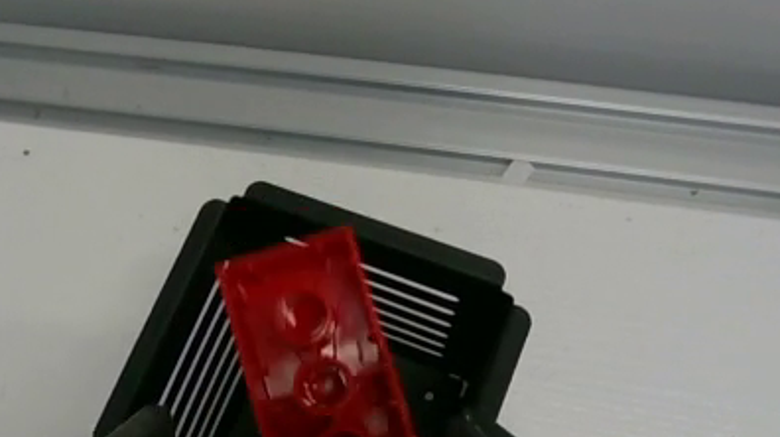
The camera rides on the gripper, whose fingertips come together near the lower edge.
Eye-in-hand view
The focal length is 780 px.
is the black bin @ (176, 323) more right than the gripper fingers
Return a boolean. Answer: false
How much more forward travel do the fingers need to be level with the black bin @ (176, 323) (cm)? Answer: approximately 4.4 cm
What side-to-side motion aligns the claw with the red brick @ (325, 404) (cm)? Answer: right by 0.3 cm
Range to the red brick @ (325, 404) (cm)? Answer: approximately 14.3 cm
